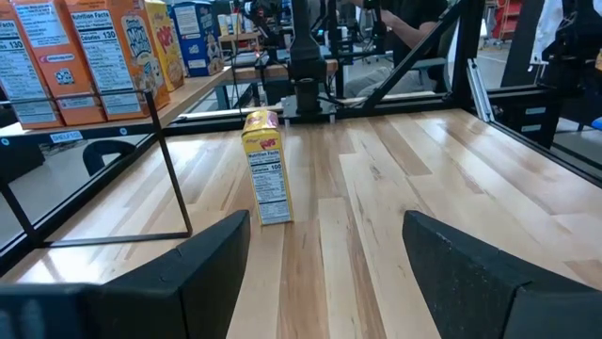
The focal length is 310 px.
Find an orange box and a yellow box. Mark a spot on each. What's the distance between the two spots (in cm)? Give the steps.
Orange box: pixel (44, 19), depth ~ 27.8 cm
Yellow box: pixel (261, 139), depth ~ 33.2 cm
Gap across the image ~ 22.0 cm
Depth gap = 33.2 - 27.8 = 5.4 cm
Straight-line distance = sqrt(gap across the image**2 + depth gap**2) = sqrt(22.0**2 + 5.4**2) = 22.7 cm
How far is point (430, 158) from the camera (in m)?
0.51
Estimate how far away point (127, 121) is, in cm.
32.0
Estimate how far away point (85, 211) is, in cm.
45.9
